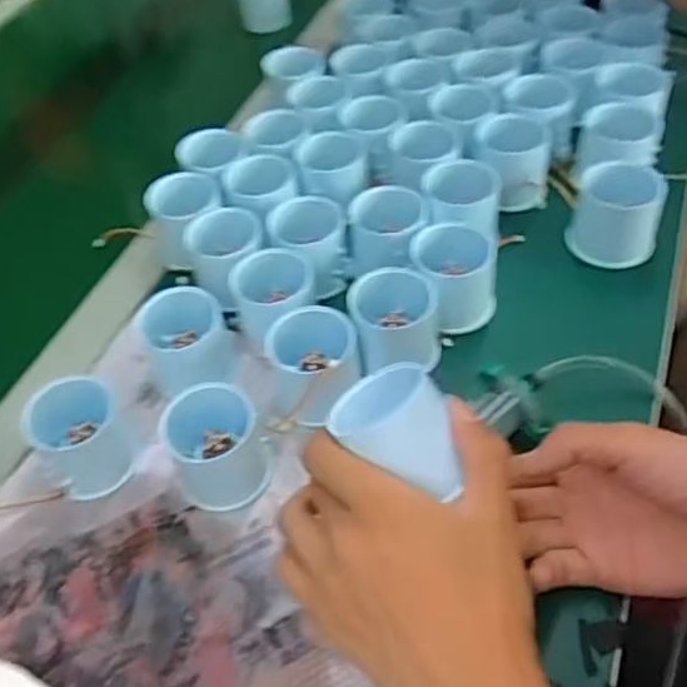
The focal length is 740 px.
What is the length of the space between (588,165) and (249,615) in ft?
1.200

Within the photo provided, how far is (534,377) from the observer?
0.436 m

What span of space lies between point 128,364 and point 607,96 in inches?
15.98

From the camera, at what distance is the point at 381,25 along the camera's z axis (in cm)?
66.4

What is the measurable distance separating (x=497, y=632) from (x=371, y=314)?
22.4 centimetres

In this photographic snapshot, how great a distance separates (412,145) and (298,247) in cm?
12.8

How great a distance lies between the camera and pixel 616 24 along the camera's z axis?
63.5 centimetres

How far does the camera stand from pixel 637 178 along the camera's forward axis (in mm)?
504

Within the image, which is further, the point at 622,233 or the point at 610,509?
the point at 622,233

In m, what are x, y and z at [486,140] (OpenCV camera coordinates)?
(0.105, -0.150, 0.551)

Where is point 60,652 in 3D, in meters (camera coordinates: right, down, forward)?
(-0.139, 0.151, 0.361)

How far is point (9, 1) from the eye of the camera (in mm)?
964

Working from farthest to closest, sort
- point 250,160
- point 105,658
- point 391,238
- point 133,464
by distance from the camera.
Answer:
point 250,160, point 391,238, point 133,464, point 105,658

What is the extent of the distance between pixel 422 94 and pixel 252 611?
1.343 ft

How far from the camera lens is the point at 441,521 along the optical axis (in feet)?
1.020

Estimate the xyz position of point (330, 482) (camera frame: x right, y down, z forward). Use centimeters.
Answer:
(-0.6, 6.1, 32.7)

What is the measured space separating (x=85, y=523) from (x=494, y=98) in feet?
1.391

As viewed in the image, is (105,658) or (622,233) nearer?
(105,658)

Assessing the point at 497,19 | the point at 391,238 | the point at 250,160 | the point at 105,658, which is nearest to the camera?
the point at 105,658

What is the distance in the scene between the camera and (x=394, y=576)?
0.299m

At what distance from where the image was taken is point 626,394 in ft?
1.510

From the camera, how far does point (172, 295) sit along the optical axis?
1.520ft

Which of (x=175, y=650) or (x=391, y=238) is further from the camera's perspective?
(x=391, y=238)
